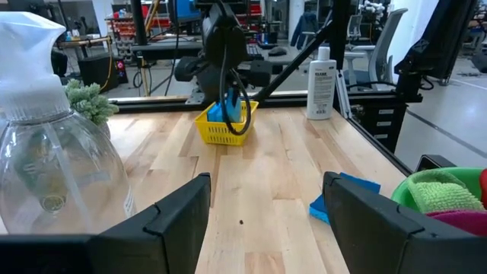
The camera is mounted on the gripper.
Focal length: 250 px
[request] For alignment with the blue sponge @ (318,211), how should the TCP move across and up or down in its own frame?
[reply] 8.9 centimeters to the right / 15.3 centimeters down
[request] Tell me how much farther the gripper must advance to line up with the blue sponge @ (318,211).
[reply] ~18.6 centimeters
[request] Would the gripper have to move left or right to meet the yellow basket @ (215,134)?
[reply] left
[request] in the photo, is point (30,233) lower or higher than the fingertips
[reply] lower
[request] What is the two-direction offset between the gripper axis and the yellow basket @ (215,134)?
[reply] 7.7 centimeters to the left / 11.8 centimeters down
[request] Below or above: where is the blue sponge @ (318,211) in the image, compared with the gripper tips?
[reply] below
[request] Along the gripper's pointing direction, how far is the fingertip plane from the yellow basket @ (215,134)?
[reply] ~41.1 centimeters
